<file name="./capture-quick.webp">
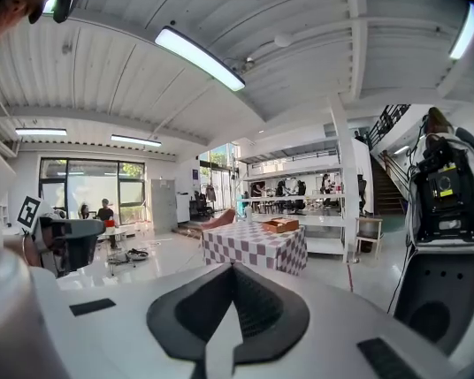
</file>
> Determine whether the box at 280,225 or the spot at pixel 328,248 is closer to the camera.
The box at 280,225.
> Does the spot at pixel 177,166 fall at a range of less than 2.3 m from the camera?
No.
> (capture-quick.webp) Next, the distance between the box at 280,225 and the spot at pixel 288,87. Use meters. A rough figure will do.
2.4 m.
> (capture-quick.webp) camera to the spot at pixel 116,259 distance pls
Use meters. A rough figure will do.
1.8 m.
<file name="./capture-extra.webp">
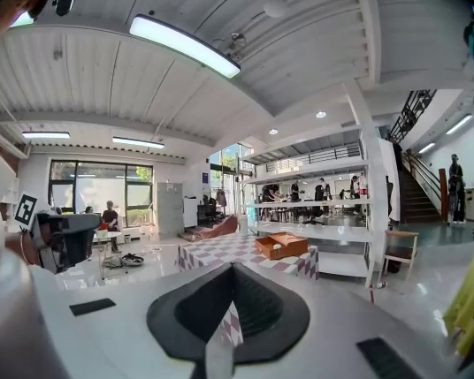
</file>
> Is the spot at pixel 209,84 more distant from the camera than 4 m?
No.
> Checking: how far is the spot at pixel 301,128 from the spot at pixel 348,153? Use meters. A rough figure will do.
2.9 m.
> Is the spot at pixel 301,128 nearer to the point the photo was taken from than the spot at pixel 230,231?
No.
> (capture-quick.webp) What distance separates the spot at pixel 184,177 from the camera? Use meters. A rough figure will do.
5.5 m.
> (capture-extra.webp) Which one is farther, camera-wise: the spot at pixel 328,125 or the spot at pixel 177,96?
The spot at pixel 328,125.
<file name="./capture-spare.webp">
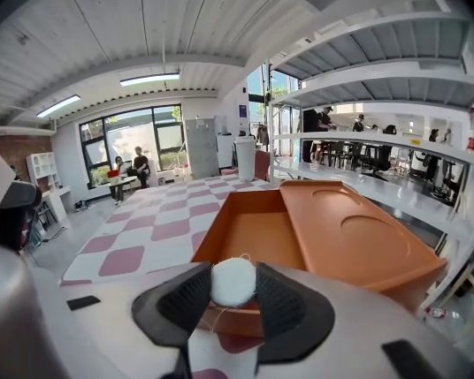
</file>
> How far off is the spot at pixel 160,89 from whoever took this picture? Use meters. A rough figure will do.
3.2 m.
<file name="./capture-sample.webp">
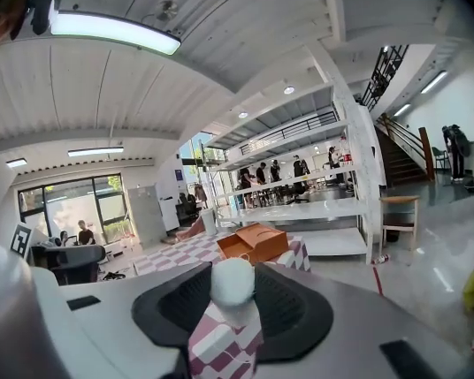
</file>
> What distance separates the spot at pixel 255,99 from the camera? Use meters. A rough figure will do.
6.7 m.
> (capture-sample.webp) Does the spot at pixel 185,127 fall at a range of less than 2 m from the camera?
No.
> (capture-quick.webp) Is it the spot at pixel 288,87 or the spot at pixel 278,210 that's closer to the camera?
The spot at pixel 288,87.
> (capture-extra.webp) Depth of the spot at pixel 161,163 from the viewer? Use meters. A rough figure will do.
4.5 m.
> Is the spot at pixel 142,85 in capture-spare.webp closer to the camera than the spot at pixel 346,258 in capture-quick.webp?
No.
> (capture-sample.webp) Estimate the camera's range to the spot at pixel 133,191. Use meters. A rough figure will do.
3.5 m.
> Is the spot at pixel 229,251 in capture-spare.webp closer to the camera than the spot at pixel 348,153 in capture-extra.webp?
Yes.
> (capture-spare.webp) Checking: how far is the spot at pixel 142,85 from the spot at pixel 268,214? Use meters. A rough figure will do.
4.5 m.
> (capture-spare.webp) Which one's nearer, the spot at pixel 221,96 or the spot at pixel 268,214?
The spot at pixel 268,214.
